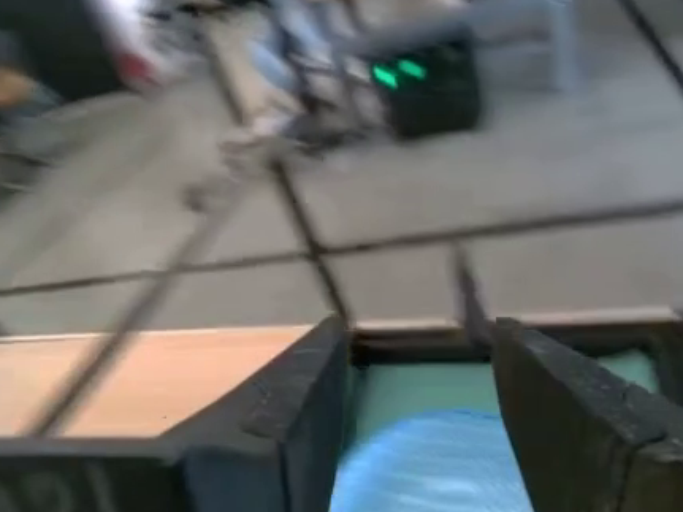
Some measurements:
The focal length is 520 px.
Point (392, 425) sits 0.328 metres from the camera.
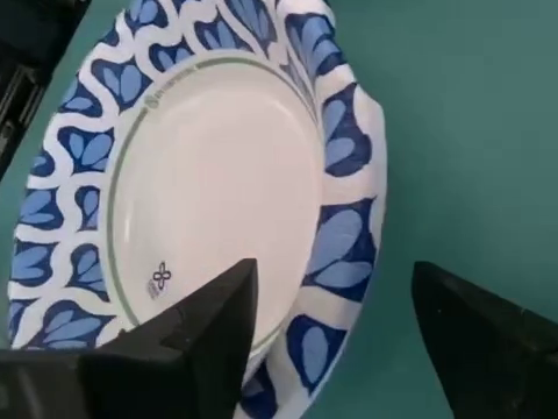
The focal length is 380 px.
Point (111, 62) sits 0.190 metres from the camera.
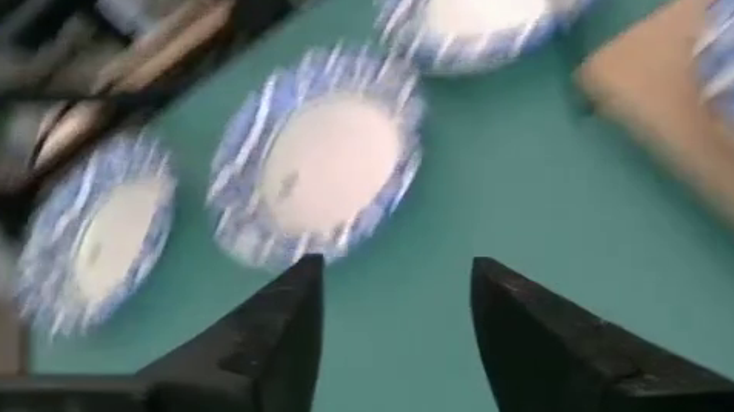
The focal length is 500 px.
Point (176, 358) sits 0.063 metres from the camera.
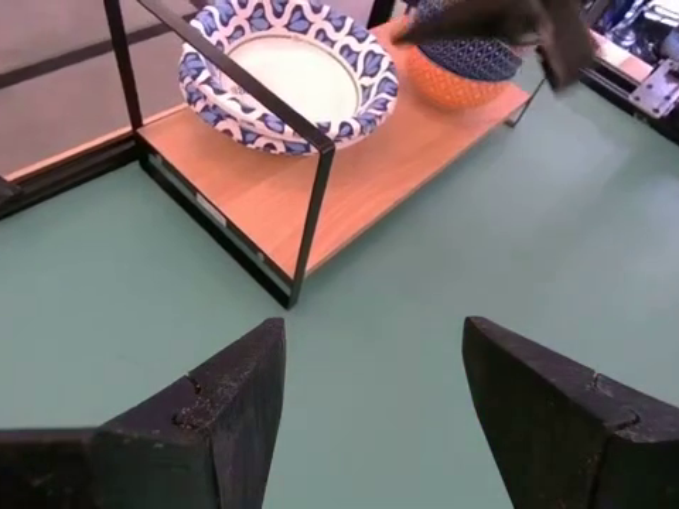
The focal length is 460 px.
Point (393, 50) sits 0.540 metres from the camera.
